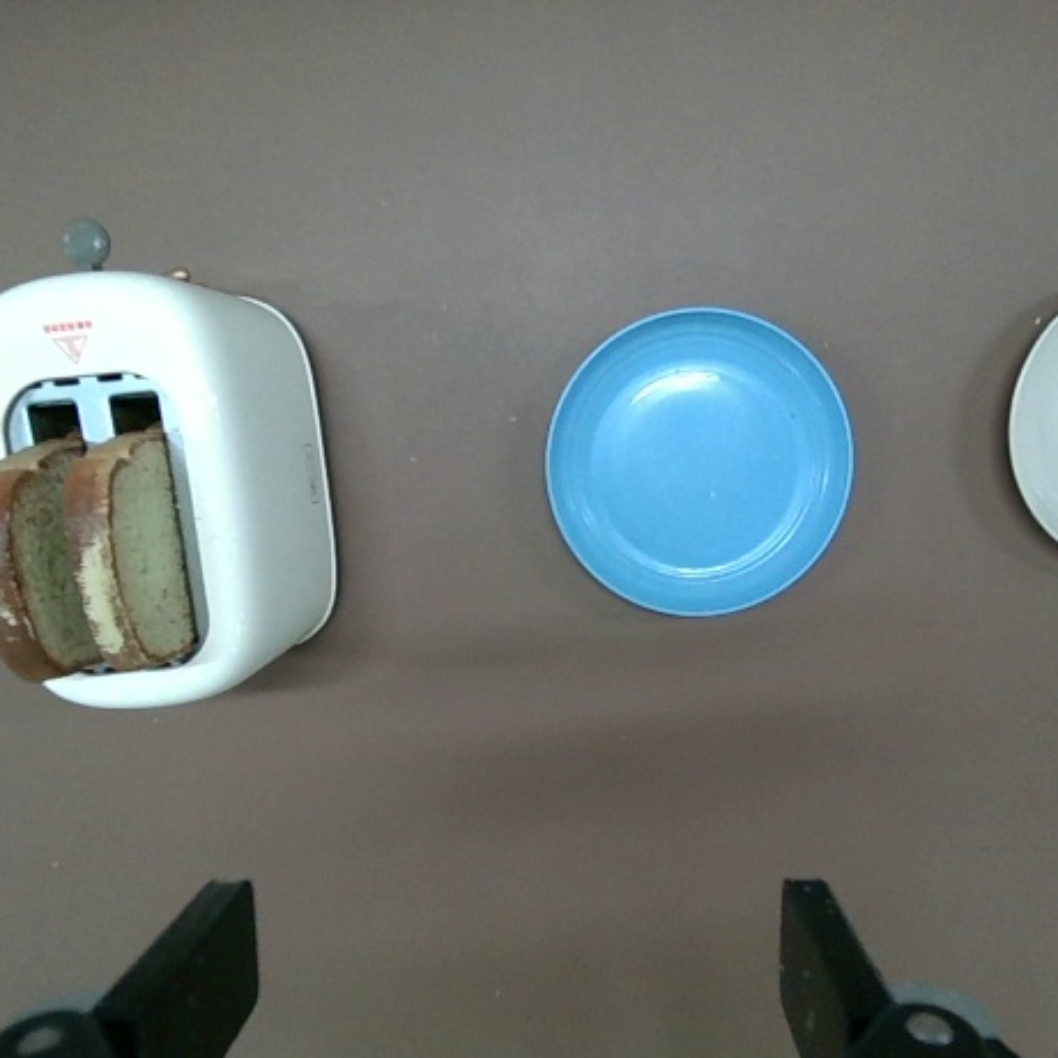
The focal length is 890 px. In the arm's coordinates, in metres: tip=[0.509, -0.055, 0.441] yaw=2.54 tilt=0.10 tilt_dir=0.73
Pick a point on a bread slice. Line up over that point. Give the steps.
Bread slice: at (21, 573)
Going straight down, the gripper lands at: (577, 532)
Gap right in the picture ≈ -0.239 m
Gap up in the picture ≈ 0.019 m (as if seen from straight overhead; perspective puts the point's pixel below the landing spot)
Picture right, in the arm's axes = (cos(yaw), sin(yaw)) = (cos(2.54), sin(2.54)) = (-0.824, 0.566)
Picture up, in the arm's axes = (-sin(yaw), cos(yaw)) = (-0.566, -0.824)
Move = gap right × picture right + gap up × picture up = -0.239 × (-0.824, 0.566) + 0.019 × (-0.566, -0.824) = (0.186, -0.151) m
New position = tip + move = (0.509, -0.055) + (0.186, -0.151) = (0.695, -0.206) m
Distance to move = √(0.186² + (-0.151)²) = 0.240 m
Lined up to begin with (within 0.02 m)? 0.240 ≥ 0.02, so no
